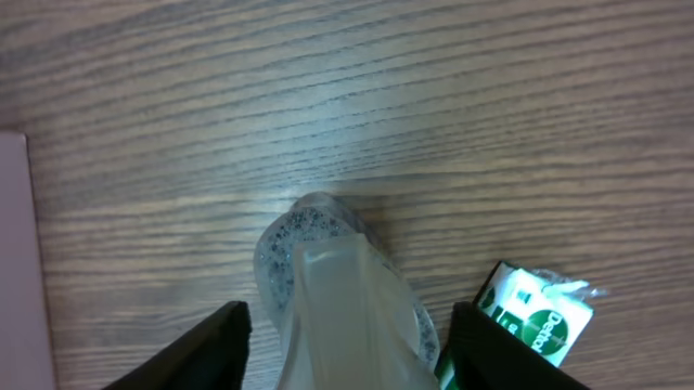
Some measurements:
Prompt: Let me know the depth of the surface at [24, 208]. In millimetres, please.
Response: 209 millimetres or so.

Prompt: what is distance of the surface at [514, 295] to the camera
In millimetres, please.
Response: About 202 millimetres.

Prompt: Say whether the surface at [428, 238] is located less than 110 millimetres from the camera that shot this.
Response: No.

